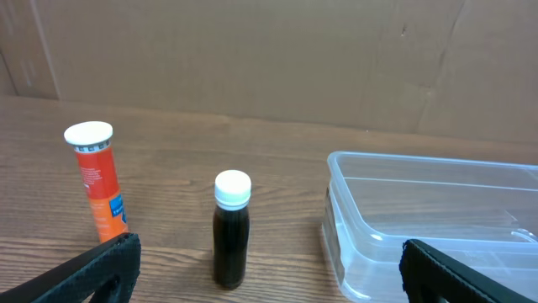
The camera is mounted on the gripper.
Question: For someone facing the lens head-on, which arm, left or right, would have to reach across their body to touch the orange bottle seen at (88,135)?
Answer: Left.

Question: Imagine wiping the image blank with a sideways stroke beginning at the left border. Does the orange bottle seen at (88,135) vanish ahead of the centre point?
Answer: Yes.

